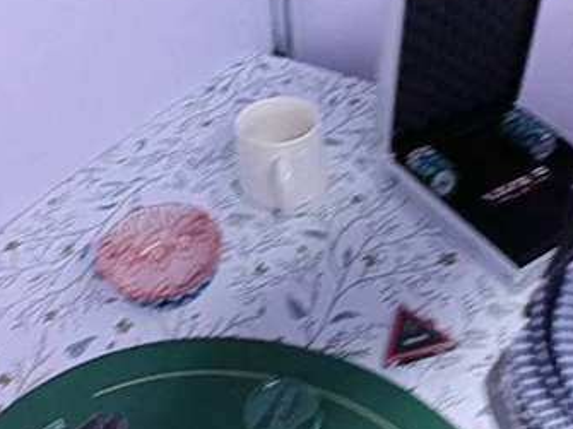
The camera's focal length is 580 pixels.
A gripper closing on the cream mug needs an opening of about 9 cm.
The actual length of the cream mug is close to 13 cm.
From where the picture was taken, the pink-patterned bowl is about 54 cm away.
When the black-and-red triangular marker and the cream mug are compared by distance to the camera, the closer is the black-and-red triangular marker.
